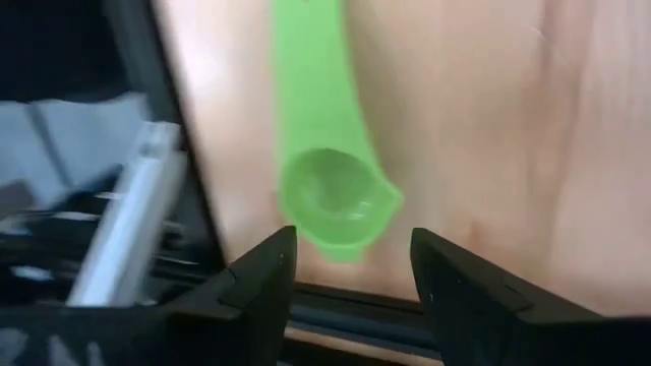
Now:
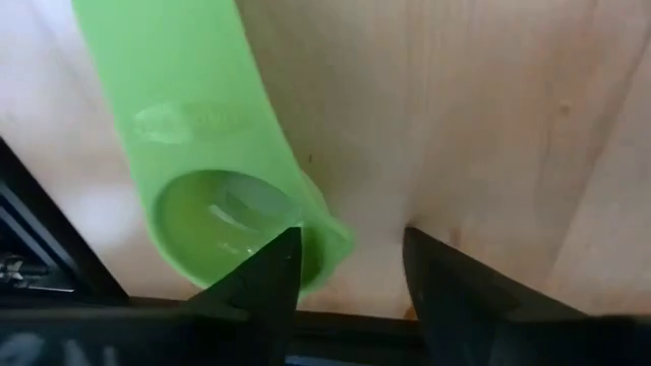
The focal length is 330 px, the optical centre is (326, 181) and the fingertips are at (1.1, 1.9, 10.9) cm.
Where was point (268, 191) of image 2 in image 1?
[349, 176]
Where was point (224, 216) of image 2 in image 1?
[313, 202]
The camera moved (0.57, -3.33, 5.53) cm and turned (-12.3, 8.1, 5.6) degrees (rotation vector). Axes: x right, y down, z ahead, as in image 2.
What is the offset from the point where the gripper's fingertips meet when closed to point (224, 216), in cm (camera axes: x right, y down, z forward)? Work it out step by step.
Same point in image 1: (313, 202)
Lens distortion: small
With the camera's turn undone = (313, 202) rotated by (12.3, -8.1, -5.6) degrees = (264, 134)
Parallax in y = 134 − 216 = -82 px
Pixels from centre = 134 − 181 = -47 px
Depth = (focal length × move down − pixels from centre × move ahead) ÷ parallax = (330 × (-3.33) − (-47) × 5.53) ÷ (-82) = (-1098.9 − (-259.91)) ÷ (-82) = -838.99 ÷ (-82) = 10.2 cm
Right of the camera = (x − centre x) × depth ÷ focal length = (224 − 326) × 10.2 ÷ 330 = -3.2 cm
Down from the camera = (y − centre y) × depth ÷ focal length = (216 − 181) × 10.2 ÷ 330 = 1.1 cm
Offset = (right, down, depth) − fingertips = (-3.2, 1.1, 10.2) − (1.1, 1.9, 10.9) = (-4.3, -0.8, -0.7) cm
Is that point where the fingertips would close? maybe
